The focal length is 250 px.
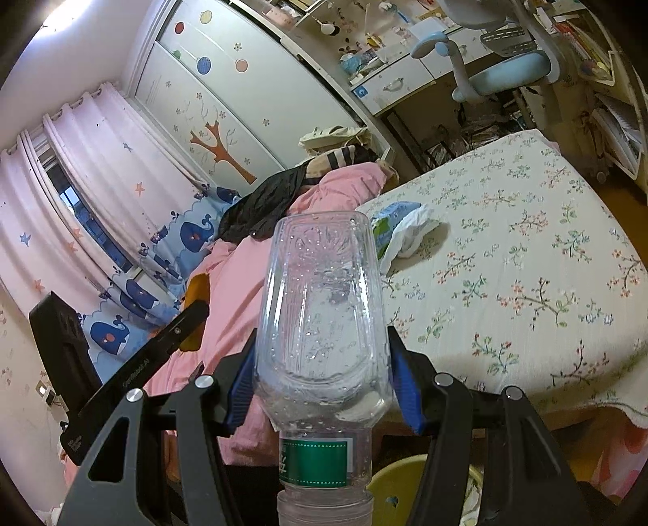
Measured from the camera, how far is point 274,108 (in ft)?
4.116

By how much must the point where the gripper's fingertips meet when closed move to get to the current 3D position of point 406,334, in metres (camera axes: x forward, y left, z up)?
(0.122, -0.087, -0.030)

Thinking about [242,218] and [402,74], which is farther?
[242,218]

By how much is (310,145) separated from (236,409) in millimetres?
1340

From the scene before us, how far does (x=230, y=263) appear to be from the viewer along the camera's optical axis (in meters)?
0.964

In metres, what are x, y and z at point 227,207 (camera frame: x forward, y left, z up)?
(1.728, 0.721, 0.484)

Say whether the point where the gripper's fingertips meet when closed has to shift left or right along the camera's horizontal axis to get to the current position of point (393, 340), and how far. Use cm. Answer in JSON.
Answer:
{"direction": "right", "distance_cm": 2.9}

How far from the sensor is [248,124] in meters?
1.376

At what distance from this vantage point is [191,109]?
4.501 feet

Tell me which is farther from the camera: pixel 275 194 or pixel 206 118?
pixel 206 118

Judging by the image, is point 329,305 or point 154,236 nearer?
point 329,305

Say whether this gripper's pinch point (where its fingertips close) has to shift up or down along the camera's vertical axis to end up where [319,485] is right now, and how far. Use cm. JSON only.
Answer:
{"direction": "down", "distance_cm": 4.1}

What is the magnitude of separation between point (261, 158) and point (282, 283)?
1.663 metres

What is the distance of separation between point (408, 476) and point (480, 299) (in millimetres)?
326

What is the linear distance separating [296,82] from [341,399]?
4.947ft

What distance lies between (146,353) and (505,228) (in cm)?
37.2

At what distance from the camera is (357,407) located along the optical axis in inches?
3.32

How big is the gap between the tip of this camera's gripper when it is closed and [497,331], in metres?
0.156

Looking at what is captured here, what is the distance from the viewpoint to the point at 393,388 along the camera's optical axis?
0.089 metres

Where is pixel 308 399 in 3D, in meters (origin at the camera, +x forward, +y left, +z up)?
(0.085, 0.006, -0.048)

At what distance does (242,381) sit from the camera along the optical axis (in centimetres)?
7.9

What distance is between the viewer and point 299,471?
0.231 feet

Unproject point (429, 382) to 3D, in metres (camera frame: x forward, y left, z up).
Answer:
(0.072, -0.035, -0.036)

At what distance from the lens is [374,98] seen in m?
1.065

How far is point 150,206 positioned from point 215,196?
0.502 metres

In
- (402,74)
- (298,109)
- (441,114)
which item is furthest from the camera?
(441,114)

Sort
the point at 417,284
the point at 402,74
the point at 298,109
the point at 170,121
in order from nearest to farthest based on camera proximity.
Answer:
1. the point at 417,284
2. the point at 402,74
3. the point at 298,109
4. the point at 170,121
